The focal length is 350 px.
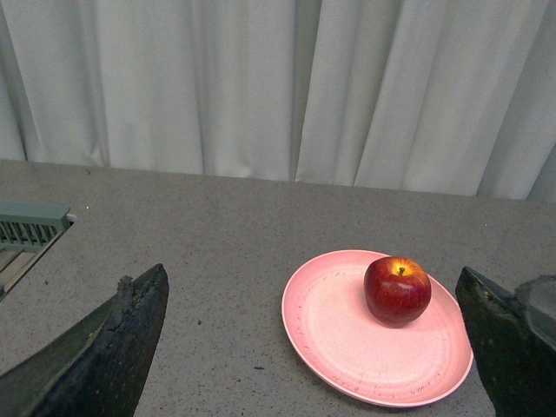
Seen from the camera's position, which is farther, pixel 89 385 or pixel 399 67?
pixel 399 67

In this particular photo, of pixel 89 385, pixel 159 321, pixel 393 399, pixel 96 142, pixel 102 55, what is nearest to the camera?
pixel 89 385

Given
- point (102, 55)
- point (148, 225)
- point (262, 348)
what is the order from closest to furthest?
point (262, 348) → point (148, 225) → point (102, 55)

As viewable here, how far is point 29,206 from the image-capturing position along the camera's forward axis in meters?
0.596

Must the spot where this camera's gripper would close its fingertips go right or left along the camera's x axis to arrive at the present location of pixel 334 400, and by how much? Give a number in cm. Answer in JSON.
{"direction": "right", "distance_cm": 4.9}

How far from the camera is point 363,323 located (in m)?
0.431

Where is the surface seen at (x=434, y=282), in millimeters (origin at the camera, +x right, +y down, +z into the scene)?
(212, 93, 465)

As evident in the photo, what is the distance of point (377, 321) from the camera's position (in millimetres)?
434

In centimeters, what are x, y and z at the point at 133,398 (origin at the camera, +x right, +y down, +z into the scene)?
(-3.4, 4.4, 8.1)

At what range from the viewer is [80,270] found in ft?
1.602

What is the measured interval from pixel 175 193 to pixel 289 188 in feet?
0.745

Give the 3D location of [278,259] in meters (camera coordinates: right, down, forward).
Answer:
(0.001, 0.069, 0.530)

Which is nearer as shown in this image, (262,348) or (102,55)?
(262,348)

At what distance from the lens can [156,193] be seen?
670 mm

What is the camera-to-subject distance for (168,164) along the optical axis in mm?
741

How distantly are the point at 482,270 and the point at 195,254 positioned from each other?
448 millimetres

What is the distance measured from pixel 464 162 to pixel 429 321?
1.337 ft

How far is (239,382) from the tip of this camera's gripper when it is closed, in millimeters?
309

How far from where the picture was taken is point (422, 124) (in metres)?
0.671

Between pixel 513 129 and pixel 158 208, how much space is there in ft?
2.302

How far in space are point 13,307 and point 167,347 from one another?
0.687 feet

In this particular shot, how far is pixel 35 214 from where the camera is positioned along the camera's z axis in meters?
0.581

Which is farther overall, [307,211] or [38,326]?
[307,211]

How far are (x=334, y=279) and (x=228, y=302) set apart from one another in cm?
15.0

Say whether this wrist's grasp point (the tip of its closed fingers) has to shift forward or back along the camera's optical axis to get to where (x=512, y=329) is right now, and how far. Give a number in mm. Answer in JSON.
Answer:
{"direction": "back", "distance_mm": 24}

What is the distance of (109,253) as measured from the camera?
1.710 feet

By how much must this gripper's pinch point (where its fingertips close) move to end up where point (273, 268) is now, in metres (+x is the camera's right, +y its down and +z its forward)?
(-0.017, 0.062, 0.413)
